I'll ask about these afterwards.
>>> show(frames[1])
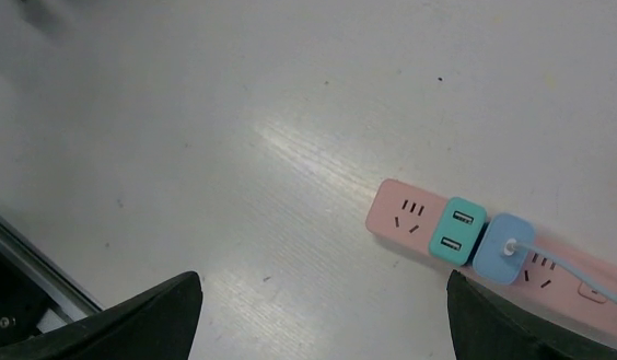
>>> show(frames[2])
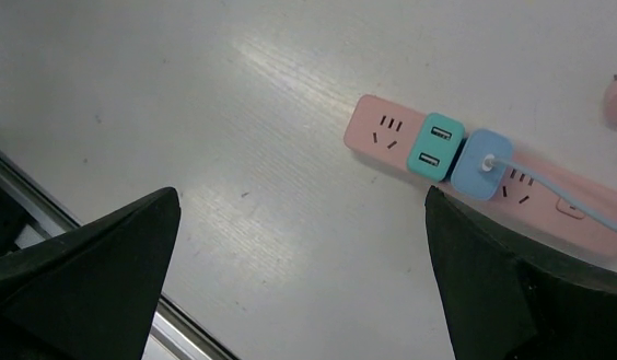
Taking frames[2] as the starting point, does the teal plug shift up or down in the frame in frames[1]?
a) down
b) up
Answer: a)
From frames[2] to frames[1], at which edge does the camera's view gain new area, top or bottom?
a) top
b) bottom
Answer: a)
